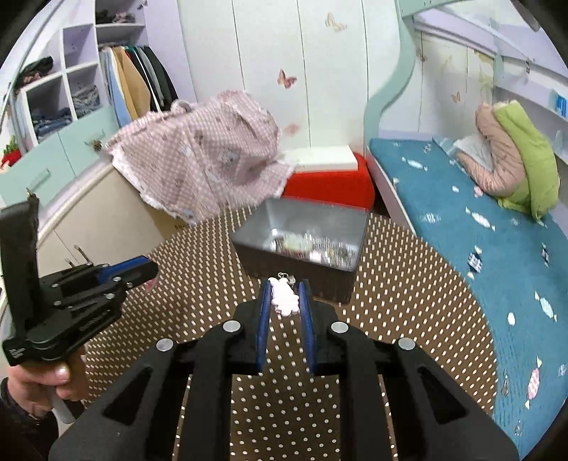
1. Is the pale pink charm at pixel <283, 298> further back in the scene than the spot at <250, 92>? (Y/N)
N
2. Is the spot at <369, 200> further back in the scene than the spot at <410, 307>? (Y/N)
Y
3. Is the spot at <422, 231> further back in the scene than the spot at <183, 89>? (Y/N)
N
4. Is the spot at <374, 325> further back in the scene than the spot at <380, 163>? (Y/N)
N
